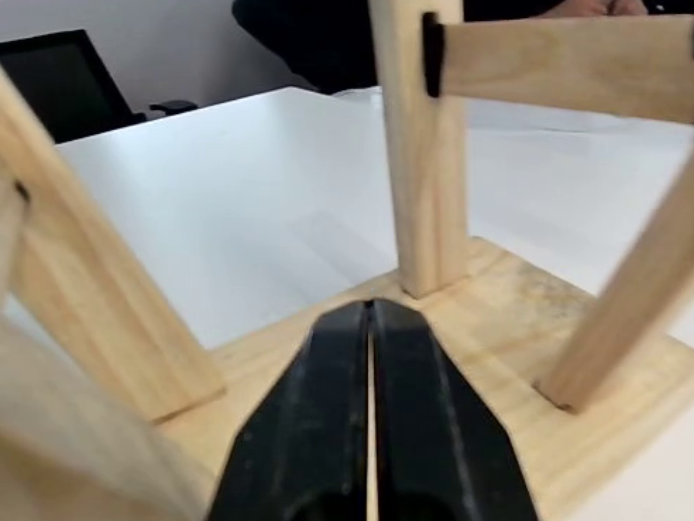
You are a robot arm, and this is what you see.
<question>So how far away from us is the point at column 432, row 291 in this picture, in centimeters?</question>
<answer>Approx. 22.5 centimeters.</answer>
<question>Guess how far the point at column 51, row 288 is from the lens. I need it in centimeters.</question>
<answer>Approx. 14.3 centimeters.</answer>
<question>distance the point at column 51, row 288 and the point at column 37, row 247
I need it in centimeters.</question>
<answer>Approx. 1.5 centimeters.</answer>
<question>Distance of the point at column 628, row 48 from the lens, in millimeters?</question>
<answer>Approx. 123 millimeters.</answer>
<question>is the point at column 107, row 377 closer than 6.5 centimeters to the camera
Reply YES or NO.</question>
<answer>NO.</answer>
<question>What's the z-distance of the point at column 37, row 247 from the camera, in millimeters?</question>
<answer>Approx. 137 millimeters.</answer>
